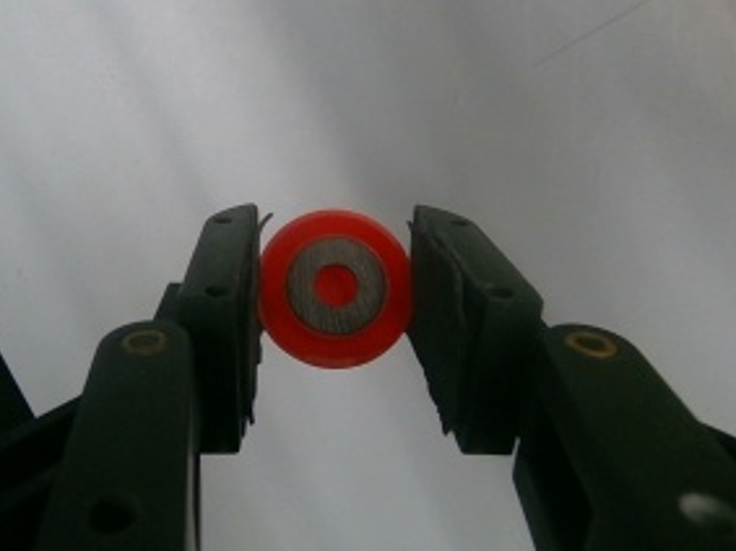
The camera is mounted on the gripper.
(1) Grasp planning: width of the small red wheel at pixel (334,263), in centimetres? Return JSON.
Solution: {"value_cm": 2.3}
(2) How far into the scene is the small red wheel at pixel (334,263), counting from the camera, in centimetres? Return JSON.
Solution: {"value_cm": 8.9}
